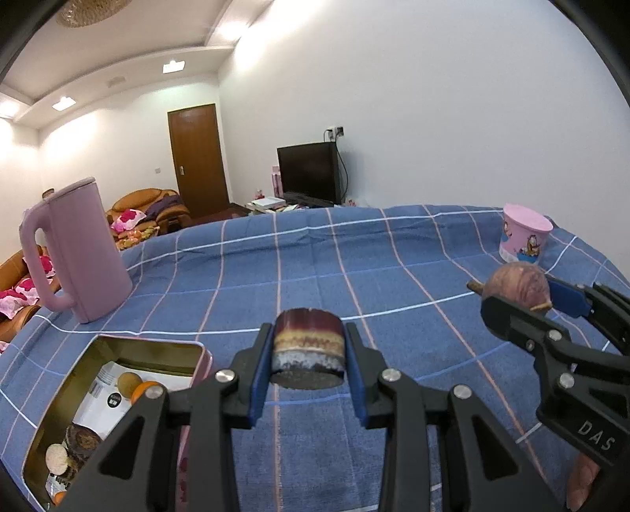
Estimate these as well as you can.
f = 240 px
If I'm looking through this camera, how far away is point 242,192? 370.7 centimeters
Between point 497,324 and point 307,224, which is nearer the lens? Point 497,324
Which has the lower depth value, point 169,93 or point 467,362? Point 467,362
